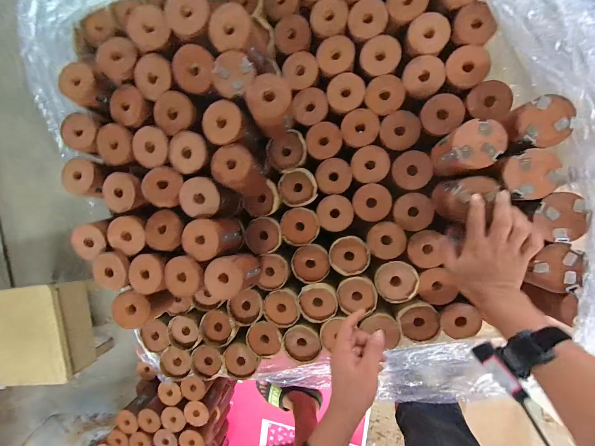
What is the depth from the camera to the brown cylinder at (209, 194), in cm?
52.1
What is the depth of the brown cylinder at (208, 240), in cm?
52.7
